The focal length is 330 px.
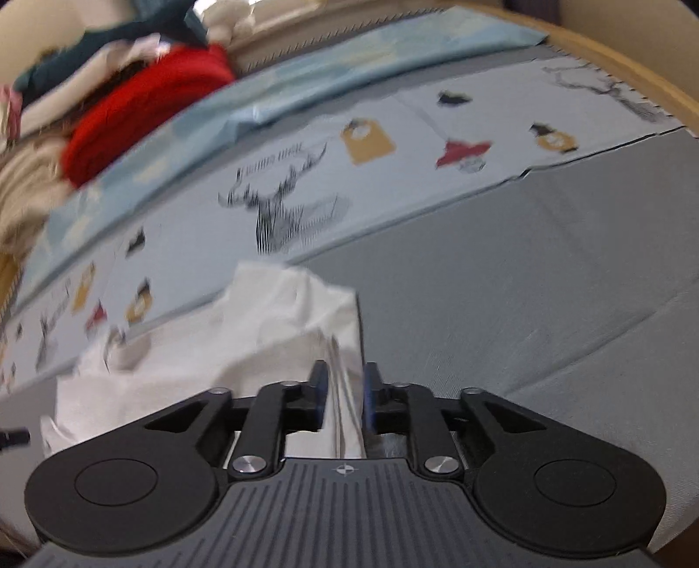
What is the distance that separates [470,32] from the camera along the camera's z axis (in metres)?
0.570

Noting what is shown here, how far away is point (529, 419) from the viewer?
0.070 m

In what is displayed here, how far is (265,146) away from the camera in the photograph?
54.4 cm

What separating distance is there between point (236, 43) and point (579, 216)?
1304 millimetres

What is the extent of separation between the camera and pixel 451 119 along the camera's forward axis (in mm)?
412

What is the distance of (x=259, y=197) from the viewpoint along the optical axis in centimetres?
44.7

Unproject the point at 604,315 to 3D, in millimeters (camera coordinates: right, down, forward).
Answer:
(205, 18, 201)

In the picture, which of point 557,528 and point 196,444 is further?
point 196,444

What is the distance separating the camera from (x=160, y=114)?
0.662 meters

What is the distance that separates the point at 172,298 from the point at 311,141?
326 millimetres

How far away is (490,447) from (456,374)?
0.169 meters

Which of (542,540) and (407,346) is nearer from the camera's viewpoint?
(542,540)

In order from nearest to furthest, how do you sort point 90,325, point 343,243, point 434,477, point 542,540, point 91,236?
point 542,540
point 434,477
point 343,243
point 90,325
point 91,236

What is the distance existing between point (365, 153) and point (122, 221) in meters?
0.593

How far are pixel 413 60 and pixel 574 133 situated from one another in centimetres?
39.9

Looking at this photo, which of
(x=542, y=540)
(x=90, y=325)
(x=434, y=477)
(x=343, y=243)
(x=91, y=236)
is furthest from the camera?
(x=91, y=236)

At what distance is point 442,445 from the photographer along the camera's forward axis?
6.4cm

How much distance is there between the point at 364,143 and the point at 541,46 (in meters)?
0.571

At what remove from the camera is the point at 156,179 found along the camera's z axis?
628 millimetres

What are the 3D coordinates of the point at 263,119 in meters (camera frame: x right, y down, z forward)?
(-0.173, -0.357, 0.588)

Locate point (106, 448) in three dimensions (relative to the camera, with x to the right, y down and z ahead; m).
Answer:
(-0.053, 0.034, 0.051)

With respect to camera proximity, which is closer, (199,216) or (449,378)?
(449,378)

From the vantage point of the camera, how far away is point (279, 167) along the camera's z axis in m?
0.477
